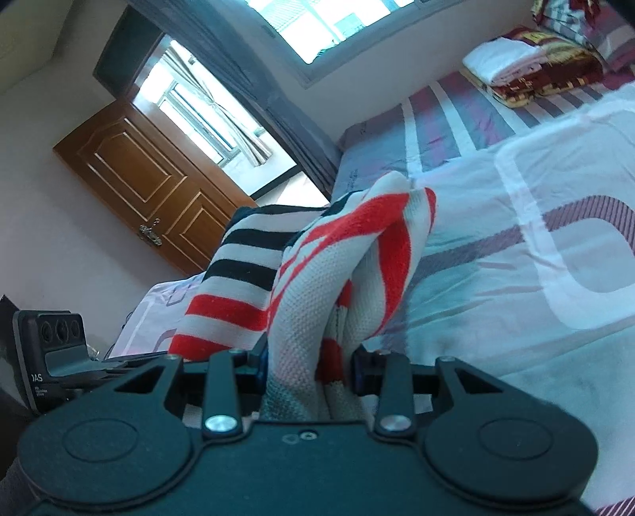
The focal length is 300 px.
Q1. Would you say point (x=379, y=37) is behind point (x=210, y=243), depth-wise, from the camera's view? Reply YES or NO.
A1. NO

Q2. What's the depth of point (x=457, y=262) in this frame?
A2. 0.24 metres

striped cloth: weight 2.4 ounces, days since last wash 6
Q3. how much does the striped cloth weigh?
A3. the striped cloth weighs 2.4 ounces.

Q4. How much more distant from the viewpoint is point (x=244, y=176) than point (x=147, y=119)?
A4. 1.89 metres

Q5. Am I right that the wooden door @ (x=146, y=186) is closer to the camera than the patterned bedsheet @ (x=535, y=237), or not? Reply YES or NO.
A5. NO

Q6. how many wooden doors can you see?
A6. just one

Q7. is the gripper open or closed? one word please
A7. closed

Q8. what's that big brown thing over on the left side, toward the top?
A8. it's a wooden door with carved panels.

